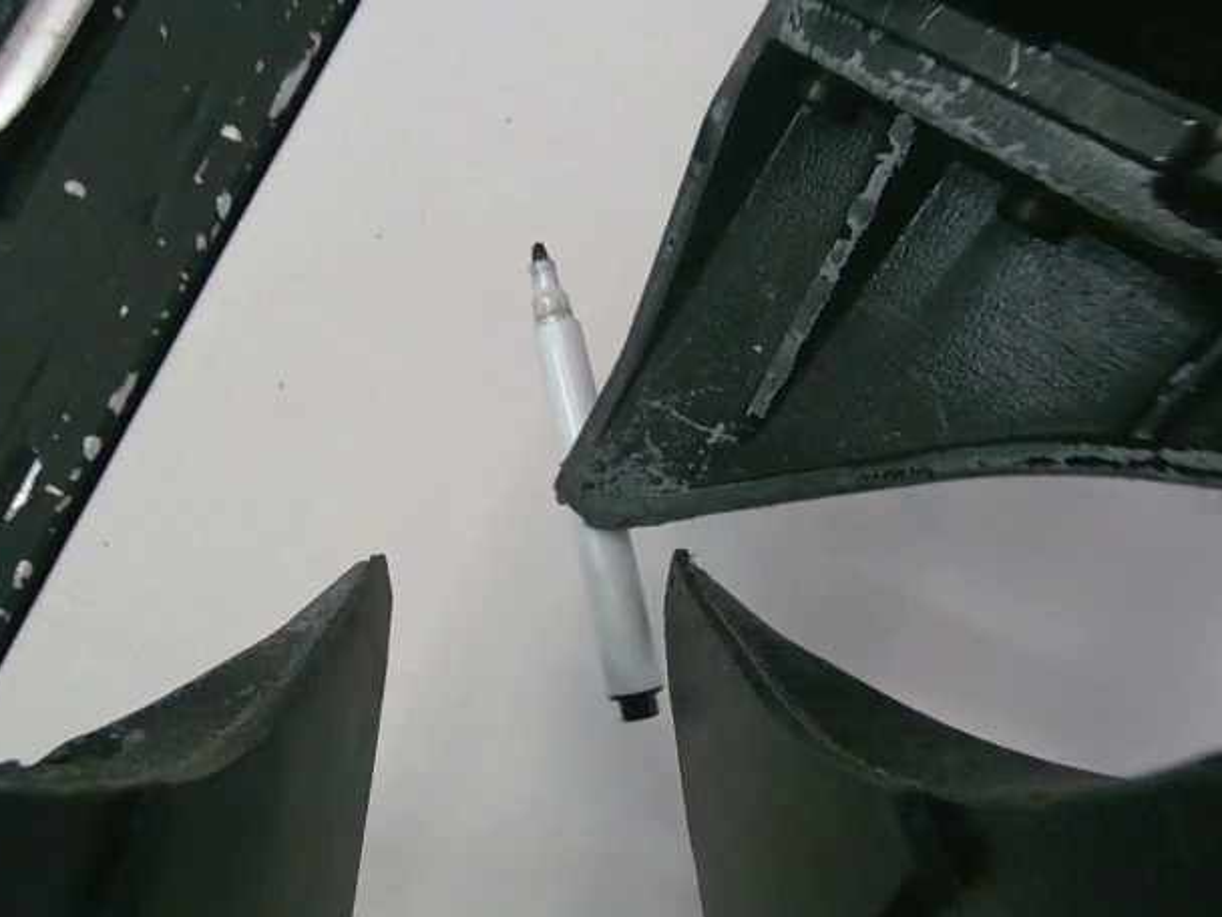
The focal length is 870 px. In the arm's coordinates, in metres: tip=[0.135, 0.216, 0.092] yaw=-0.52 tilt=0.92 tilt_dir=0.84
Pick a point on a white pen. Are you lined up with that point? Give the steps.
White pen: at (634, 678)
Spot straight below the gripper: (446, 546)
Offset right in the picture: about 0.018 m
Offset up in the picture: about -0.016 m
Picture right, in the arm's axes = (cos(yaw), sin(yaw)) = (cos(-0.52), sin(-0.52)) = (0.868, -0.497)
Picture up, in the arm's axes = (-sin(yaw), cos(yaw)) = (0.497, 0.868)
Move = offset right * picture right + offset up * picture up = 0.018 * (0.868, -0.497) + (-0.016) * (0.497, 0.868) = (0.008, -0.023) m
New position = tip + move = (0.135, 0.216) + (0.008, -0.023) = (0.143, 0.193) m
Distance to move = sqrt(0.008^2 + (-0.023)^2) = 0.024 m
Lined up (within 0.02 m)? 0.024 >= 0.02, so no
